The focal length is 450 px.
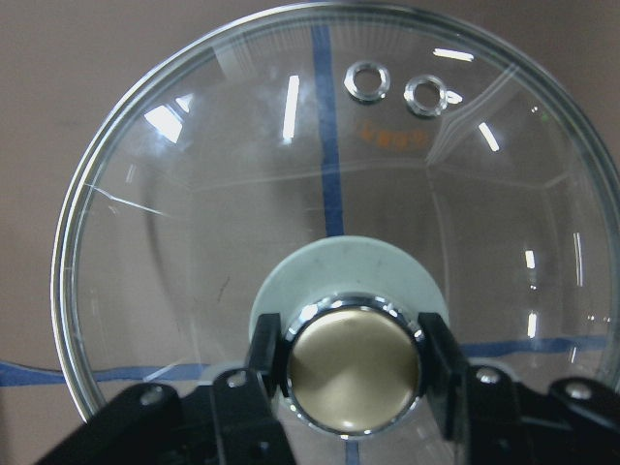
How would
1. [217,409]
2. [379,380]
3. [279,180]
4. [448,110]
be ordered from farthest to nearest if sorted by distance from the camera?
[279,180] → [448,110] → [379,380] → [217,409]

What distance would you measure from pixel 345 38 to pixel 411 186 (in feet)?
0.285

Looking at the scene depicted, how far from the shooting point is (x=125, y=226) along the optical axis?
26.5cm

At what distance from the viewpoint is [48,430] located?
0.294 metres

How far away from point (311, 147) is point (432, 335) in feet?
0.460

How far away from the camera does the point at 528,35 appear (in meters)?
0.242

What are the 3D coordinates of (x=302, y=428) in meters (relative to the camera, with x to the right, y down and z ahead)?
(-0.010, 0.125, 0.287)

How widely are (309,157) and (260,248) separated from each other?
61 mm

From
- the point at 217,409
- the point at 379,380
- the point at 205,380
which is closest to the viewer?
the point at 217,409

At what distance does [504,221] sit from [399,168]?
2.67 inches

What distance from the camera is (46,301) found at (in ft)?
0.908

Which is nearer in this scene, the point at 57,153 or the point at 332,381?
the point at 332,381

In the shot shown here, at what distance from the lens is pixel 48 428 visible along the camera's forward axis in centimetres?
29.4

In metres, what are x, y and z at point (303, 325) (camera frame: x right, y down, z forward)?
(-0.004, 0.027, 0.127)

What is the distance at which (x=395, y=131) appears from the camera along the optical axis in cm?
24.2

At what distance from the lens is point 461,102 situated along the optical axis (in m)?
0.229

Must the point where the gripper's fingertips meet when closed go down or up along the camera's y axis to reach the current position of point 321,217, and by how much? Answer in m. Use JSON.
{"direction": "up", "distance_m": 0.046}

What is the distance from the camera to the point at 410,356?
126 mm

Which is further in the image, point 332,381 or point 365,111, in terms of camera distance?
point 365,111

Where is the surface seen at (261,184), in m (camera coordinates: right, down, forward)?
(-0.032, -0.026, 0.256)

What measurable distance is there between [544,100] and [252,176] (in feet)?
0.487

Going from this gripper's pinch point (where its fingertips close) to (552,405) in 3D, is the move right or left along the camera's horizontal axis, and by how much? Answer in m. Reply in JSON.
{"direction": "right", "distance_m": 0.043}

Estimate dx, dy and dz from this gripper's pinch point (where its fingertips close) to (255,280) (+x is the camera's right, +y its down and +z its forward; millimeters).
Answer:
(-49, -9, 110)

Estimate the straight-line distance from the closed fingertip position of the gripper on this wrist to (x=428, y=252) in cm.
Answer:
12.0

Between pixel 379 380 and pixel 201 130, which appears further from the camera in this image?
pixel 201 130

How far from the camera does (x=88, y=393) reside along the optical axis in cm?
19.1

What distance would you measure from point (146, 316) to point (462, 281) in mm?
191
